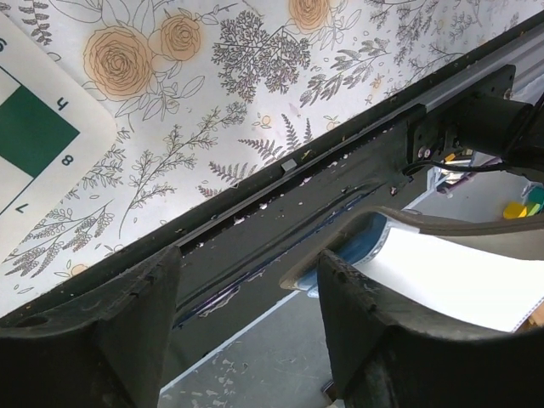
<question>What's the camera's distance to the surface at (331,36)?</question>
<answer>Roughly 29.4 cm</answer>
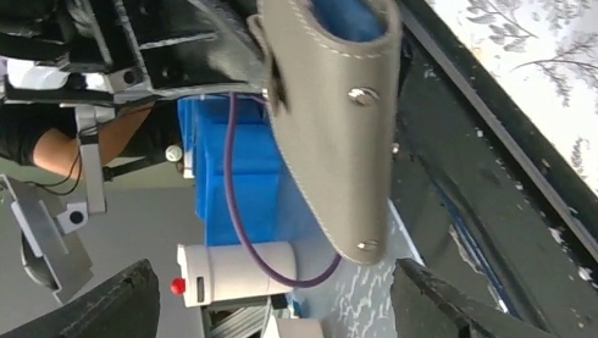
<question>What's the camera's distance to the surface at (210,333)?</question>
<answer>Roughly 261.7 cm</answer>
